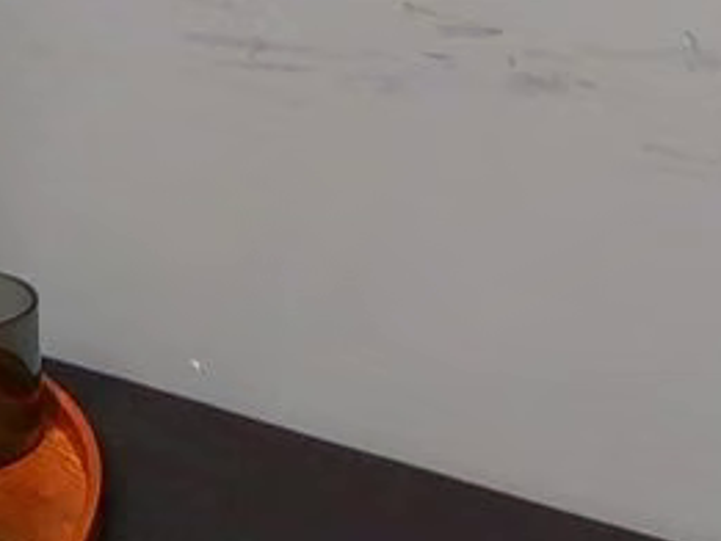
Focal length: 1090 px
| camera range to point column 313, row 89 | 17.6 in |
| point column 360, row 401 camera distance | 18.6 in |
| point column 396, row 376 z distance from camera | 18.2 in |
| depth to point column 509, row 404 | 17.3 in |
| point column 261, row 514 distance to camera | 16.6 in |
